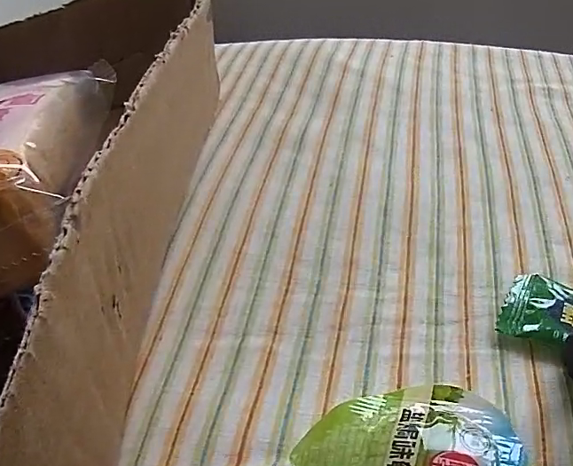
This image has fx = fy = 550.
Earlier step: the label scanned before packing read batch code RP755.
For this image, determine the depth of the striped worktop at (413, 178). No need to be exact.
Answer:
20 centimeters
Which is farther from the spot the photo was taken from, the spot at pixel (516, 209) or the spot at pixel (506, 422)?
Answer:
The spot at pixel (516, 209)
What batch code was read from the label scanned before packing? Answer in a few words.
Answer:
Batch code RP755
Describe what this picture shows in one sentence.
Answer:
An open cardboard box holding a clear-wrapped item stands on the left of a striped cloth, with two shiny, partly green packets lying on the cloth at the bottom and right.
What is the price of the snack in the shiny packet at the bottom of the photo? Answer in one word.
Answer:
Unknown
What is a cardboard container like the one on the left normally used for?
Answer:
Storing or shipping things
